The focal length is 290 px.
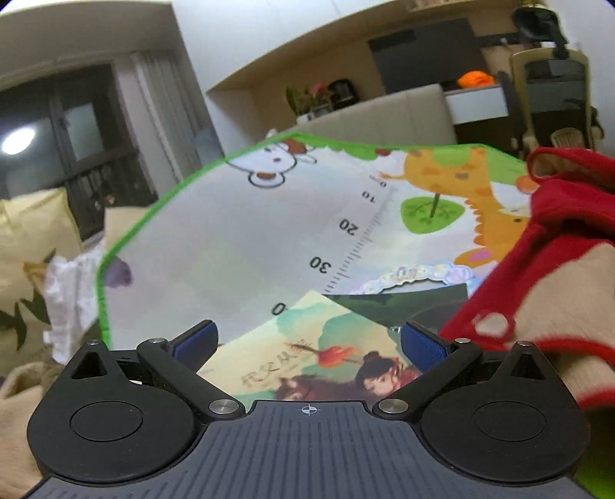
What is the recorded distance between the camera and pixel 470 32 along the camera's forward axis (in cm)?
116.2

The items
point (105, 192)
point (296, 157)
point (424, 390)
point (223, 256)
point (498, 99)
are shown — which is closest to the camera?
point (424, 390)

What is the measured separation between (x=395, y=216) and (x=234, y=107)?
1933mm

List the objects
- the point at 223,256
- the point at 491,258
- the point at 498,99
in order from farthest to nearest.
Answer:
the point at 498,99 → the point at 223,256 → the point at 491,258

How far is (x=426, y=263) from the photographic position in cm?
38.5

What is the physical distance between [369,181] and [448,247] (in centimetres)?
26.1

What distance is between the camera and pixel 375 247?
0.47m

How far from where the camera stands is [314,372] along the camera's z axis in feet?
0.83

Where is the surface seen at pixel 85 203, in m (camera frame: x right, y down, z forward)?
(-1.774, -0.401, 1.751)

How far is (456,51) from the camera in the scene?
4.140 feet

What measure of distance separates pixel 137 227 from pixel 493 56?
2.06 metres

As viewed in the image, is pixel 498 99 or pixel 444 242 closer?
pixel 444 242

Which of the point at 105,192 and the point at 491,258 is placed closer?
the point at 491,258

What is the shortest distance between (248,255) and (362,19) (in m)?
1.62

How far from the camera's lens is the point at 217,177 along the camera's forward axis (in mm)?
457

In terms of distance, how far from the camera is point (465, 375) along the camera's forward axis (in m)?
0.08

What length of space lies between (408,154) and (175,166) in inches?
87.54

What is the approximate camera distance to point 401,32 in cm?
136.6

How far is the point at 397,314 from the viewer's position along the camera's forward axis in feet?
1.00

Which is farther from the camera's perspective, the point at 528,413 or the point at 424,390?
the point at 424,390

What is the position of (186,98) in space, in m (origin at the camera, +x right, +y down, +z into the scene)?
(-1.205, -1.530, 2.356)

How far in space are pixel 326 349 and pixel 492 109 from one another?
1.47 metres

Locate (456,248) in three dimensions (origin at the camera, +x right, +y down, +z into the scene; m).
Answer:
(0.218, -0.007, 0.390)
